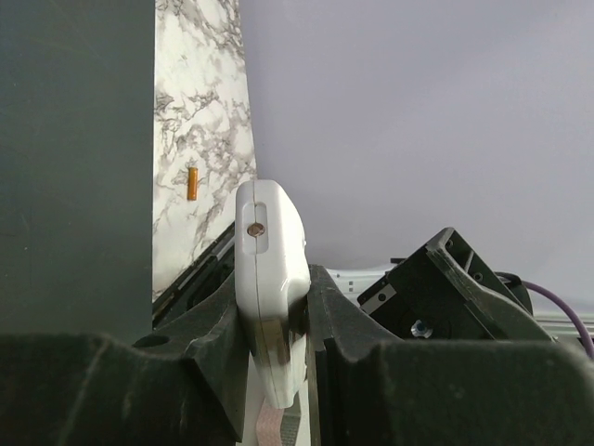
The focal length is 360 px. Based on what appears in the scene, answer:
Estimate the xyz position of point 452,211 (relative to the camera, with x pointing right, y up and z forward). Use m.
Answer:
(0.316, 0.033, 0.749)

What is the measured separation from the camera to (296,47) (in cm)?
69.3

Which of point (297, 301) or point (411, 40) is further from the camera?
point (411, 40)

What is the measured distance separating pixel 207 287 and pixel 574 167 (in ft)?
2.288

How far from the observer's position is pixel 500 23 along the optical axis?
2.029ft

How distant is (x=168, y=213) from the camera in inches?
16.93

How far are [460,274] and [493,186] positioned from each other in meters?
0.611

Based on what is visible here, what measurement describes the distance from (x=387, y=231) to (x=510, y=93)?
0.346 metres

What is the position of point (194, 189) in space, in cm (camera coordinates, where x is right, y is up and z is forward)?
(-14.0, 5.1, 48.3)

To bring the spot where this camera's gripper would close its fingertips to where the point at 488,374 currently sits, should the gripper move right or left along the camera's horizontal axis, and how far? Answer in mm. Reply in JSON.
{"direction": "right", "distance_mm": 23}

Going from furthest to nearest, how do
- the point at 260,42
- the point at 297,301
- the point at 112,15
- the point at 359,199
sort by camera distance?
the point at 359,199, the point at 260,42, the point at 112,15, the point at 297,301

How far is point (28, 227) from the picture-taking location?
0.672ft

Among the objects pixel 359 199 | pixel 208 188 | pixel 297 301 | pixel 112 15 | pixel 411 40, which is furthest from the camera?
pixel 359 199

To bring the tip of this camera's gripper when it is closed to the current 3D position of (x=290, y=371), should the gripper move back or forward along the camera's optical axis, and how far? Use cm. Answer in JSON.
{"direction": "back", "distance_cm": 2.4}

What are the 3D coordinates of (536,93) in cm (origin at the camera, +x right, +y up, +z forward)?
(42.6, 24.0, 64.4)

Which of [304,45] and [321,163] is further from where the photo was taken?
[321,163]

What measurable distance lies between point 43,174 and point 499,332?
30.0cm

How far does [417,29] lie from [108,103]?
582 millimetres

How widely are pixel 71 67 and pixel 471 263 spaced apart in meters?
0.297

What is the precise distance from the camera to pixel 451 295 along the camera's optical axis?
26.0 cm

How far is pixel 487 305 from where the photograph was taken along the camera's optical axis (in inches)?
8.53

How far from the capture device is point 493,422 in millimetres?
30

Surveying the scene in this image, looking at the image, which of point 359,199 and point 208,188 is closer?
point 208,188

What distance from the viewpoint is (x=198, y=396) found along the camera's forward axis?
0.062 metres

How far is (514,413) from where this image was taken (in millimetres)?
30

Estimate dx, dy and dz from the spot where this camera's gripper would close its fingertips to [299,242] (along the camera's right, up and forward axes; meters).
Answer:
(0.006, 0.014, -0.036)

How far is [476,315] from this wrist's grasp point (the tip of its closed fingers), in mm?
143
